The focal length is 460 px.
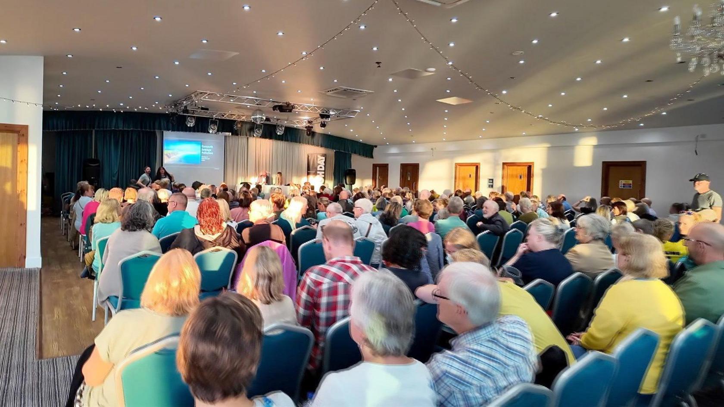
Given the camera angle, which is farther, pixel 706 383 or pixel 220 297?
pixel 706 383

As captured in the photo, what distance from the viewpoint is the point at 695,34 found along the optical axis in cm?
575

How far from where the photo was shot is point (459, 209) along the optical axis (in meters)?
5.80

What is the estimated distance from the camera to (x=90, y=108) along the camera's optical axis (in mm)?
14633

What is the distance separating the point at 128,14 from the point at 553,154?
15352 mm

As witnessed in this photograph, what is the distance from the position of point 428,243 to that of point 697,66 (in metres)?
7.77

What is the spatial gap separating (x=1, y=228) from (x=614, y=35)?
10059 millimetres

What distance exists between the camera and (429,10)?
21.0 ft

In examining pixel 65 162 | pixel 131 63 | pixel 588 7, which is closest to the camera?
pixel 588 7

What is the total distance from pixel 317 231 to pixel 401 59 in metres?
4.89

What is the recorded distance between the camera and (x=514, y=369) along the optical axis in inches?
64.1

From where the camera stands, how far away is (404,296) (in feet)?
5.25

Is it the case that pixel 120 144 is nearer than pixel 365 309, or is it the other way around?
pixel 365 309

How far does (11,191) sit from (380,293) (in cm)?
786

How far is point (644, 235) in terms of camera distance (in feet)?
9.04

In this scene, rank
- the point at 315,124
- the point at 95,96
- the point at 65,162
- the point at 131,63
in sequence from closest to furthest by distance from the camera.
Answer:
the point at 131,63 < the point at 95,96 < the point at 65,162 < the point at 315,124

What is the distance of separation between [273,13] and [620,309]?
19.0 ft

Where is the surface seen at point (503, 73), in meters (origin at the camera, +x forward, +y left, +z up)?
(9.59, -2.94, 2.71)

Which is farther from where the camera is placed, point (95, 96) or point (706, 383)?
point (95, 96)

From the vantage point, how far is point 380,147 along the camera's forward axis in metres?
24.2

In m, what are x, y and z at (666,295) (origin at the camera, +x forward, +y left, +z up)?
(2.41, -1.58, -0.48)

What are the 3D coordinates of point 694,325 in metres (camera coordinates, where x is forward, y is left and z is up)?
(2.15, -1.55, -0.57)

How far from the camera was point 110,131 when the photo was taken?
52.0 feet
